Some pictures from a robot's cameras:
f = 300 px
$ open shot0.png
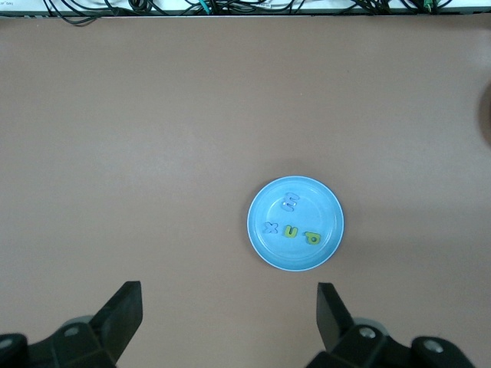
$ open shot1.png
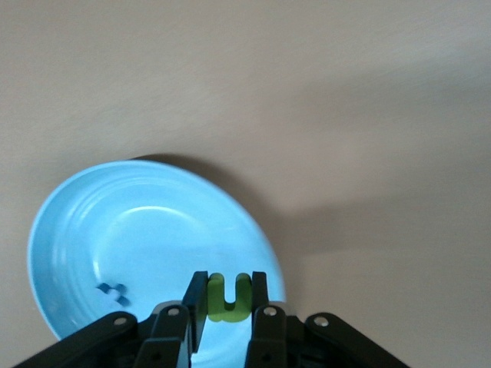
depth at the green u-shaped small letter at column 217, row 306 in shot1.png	14.8 centimetres
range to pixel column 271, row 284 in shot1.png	20.5 centimetres
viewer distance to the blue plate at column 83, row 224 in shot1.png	23.7 centimetres
